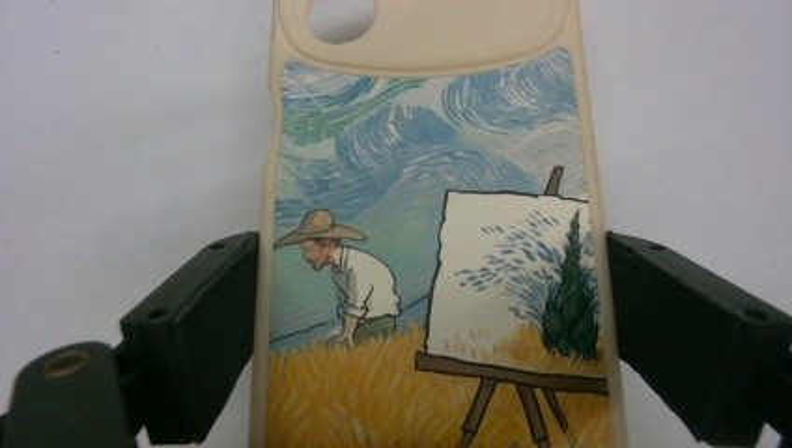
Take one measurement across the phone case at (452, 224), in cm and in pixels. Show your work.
True size ≈ 7.2 cm
Opposite edges: (262, 224), (602, 224)
Size in the image = 602 − 262 = 340 px
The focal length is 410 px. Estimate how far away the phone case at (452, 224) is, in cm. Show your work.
Distance from the camera = focal length × true size / size in the image = 410 × 7.2 / 340 = 8.7 cm
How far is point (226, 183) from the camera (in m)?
0.14
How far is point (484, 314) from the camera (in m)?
0.08
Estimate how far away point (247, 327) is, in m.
0.08
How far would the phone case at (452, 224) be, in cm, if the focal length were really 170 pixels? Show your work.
Distance from the camera = focal length × true size / size in the image = 170 × 7.2 / 340 = 3.6 cm
